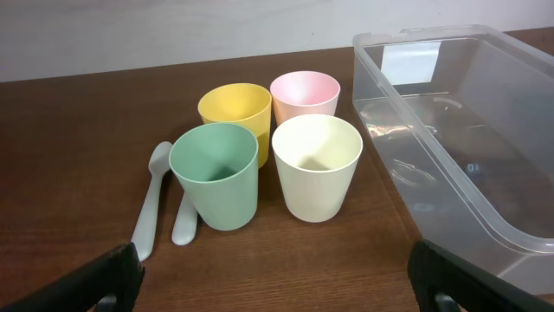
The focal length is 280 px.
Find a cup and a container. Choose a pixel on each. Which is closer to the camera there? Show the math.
Cup: at (214, 152), depth ~ 28.0 cm
Container: at (453, 99), depth ~ 42.3 cm
Comparison: 28.0 < 42.3
Answer: cup
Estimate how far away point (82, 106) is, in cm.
47.6
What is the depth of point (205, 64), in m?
0.574
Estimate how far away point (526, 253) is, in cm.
15.1
